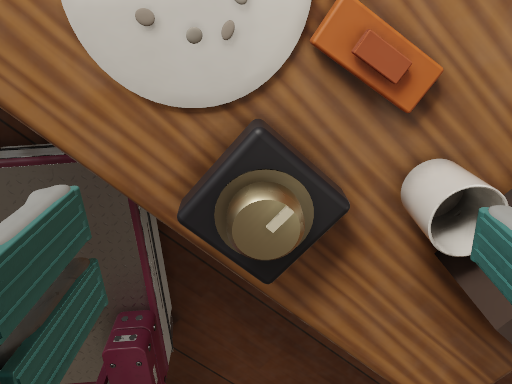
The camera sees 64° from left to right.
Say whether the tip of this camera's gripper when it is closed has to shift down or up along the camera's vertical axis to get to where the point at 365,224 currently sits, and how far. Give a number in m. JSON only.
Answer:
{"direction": "down", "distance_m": 0.028}

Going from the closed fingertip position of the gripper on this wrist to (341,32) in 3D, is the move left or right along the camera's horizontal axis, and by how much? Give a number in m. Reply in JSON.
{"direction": "right", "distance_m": 0.081}

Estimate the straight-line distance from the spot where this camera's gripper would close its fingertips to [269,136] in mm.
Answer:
318

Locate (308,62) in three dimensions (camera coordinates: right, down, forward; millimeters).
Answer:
(59, -145, 462)

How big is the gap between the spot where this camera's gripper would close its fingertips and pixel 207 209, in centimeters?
34.3

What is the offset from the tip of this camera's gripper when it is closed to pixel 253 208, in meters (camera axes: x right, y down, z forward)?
(-0.010, 0.002, 0.297)

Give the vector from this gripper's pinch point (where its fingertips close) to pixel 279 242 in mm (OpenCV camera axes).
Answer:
(18, 39, 314)

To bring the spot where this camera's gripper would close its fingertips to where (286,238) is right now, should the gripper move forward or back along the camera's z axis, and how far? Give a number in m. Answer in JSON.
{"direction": "forward", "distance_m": 0.312}

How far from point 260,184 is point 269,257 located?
3.19 inches

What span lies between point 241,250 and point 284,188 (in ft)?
0.270

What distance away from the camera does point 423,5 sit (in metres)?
0.443

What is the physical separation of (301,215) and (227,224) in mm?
80

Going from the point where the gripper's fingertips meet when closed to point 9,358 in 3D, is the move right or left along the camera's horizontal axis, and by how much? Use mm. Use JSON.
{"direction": "left", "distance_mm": 68}

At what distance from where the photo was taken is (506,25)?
454mm

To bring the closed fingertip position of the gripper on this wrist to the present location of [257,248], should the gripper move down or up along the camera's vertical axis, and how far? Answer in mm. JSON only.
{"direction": "down", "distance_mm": 46}

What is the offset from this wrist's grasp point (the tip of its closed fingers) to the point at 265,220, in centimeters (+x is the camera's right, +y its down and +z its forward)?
(0.2, 1.5, 30.2)

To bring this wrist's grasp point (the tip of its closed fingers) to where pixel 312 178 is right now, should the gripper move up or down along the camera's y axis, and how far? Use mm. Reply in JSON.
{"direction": "up", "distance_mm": 30}

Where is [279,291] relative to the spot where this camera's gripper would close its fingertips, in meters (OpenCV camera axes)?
(0.026, 0.126, 0.454)

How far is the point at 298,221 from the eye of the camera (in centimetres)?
43.8

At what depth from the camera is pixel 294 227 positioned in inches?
17.31
